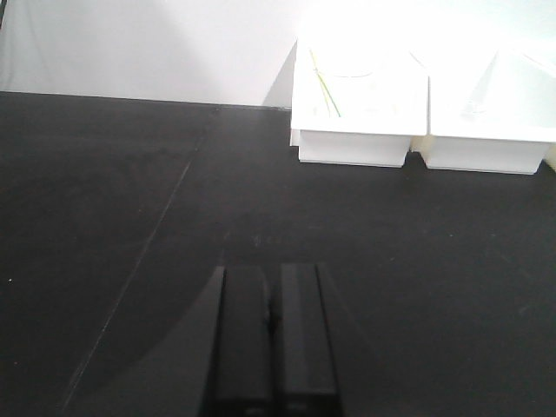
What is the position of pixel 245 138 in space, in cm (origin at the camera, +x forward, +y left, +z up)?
(59.0, 3.2, 7.0)

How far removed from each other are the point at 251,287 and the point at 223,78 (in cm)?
64.0

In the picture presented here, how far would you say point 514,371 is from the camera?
28.4 centimetres

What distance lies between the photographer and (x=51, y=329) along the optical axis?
0.985ft

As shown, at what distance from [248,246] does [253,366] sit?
0.308 meters

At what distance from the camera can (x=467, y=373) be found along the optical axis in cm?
28.1

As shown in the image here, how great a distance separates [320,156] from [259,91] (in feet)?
0.772

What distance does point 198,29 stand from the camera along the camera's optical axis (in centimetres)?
66.9

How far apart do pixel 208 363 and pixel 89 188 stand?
1.427 feet

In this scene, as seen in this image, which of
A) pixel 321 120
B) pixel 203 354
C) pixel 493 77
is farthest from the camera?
pixel 493 77

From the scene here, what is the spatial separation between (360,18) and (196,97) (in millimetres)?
288

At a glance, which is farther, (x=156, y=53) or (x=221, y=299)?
(x=156, y=53)

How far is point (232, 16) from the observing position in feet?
2.148

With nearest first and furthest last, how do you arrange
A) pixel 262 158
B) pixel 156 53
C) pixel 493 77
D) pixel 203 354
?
pixel 203 354 → pixel 262 158 → pixel 493 77 → pixel 156 53

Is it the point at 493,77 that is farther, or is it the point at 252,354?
the point at 493,77

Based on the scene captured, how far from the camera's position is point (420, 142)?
1.753ft

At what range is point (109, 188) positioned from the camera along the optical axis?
46.6 cm

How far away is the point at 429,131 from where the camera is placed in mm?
486

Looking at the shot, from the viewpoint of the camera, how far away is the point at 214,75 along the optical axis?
0.703 m

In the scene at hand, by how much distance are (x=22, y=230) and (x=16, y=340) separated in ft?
0.442

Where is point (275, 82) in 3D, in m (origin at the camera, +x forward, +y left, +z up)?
(0.701, -0.011, 0.174)

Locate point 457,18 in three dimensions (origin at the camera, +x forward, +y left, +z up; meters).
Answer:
(0.632, -0.275, 0.249)

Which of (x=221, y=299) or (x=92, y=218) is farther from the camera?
(x=92, y=218)
